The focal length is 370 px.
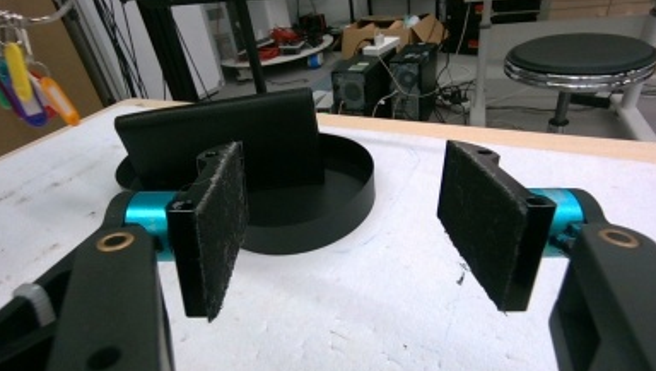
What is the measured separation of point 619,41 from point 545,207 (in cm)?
115.9

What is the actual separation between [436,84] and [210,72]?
1545 mm

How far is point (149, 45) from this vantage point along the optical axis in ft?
5.142

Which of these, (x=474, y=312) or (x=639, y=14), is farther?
(x=639, y=14)

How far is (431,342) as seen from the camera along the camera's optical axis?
0.717 feet

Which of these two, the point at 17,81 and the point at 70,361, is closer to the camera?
the point at 70,361

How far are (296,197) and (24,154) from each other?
0.488m

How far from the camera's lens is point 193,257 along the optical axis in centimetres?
7.7

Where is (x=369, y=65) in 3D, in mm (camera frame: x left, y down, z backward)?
(-179, -516, -1615)

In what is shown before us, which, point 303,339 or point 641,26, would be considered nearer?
point 303,339

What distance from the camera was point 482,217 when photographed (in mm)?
92

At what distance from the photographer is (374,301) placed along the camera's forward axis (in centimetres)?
24.8

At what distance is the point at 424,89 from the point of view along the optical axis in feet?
5.739

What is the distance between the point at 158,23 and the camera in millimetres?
1344

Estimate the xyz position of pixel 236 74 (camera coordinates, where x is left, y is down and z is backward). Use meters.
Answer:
(0.782, -0.950, -3.152)

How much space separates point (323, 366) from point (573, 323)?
0.170 meters

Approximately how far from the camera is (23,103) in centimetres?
30.0

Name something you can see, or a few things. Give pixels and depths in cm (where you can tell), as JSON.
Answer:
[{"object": "tray", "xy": [354, 190]}, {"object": "tags", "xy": [24, 76], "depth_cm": 29.4}]
